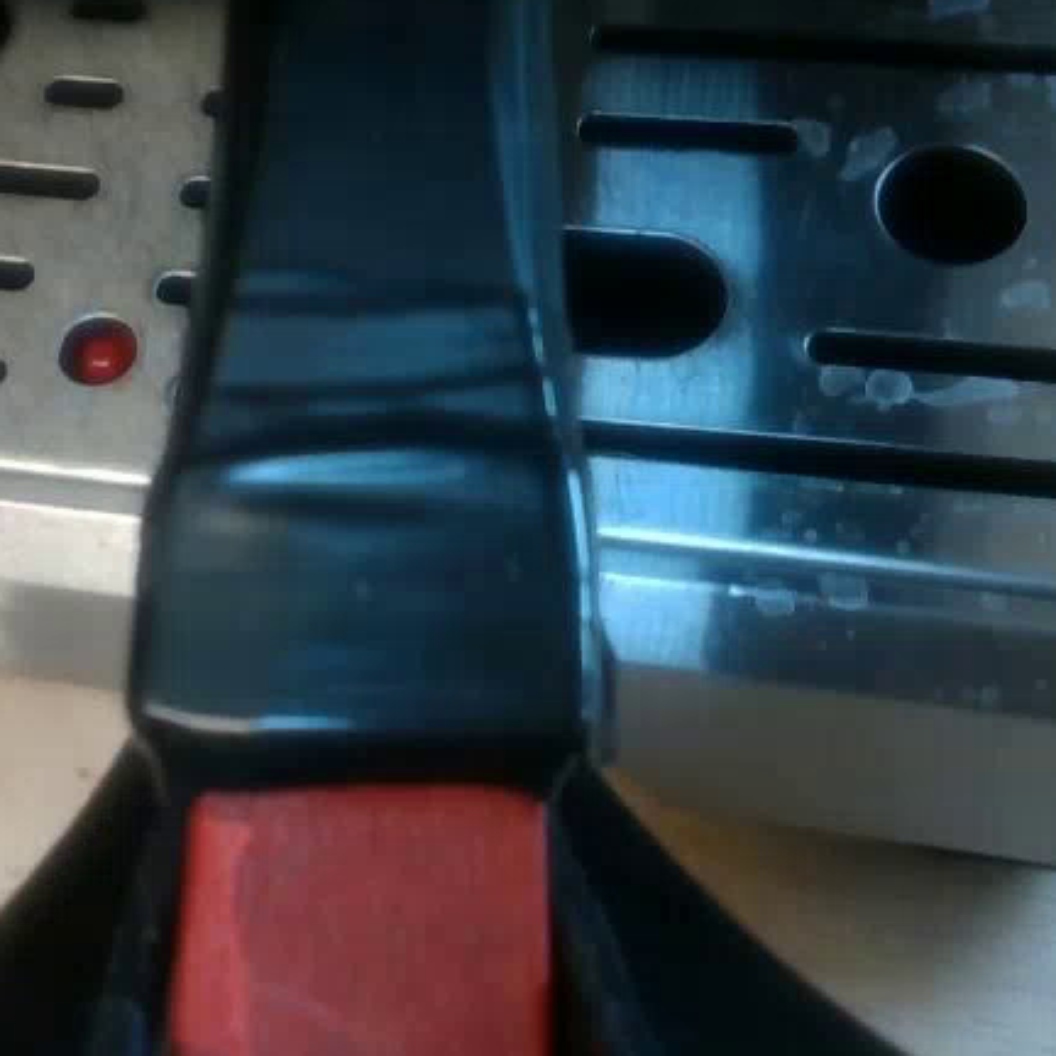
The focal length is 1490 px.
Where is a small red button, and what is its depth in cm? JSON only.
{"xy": [99, 355], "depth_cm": 21.4}
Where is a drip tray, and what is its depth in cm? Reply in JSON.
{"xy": [822, 470], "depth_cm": 19.2}
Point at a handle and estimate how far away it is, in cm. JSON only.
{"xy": [370, 348], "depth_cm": 10.7}
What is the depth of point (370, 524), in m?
0.099
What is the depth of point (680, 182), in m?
0.210
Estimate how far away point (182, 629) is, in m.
0.094
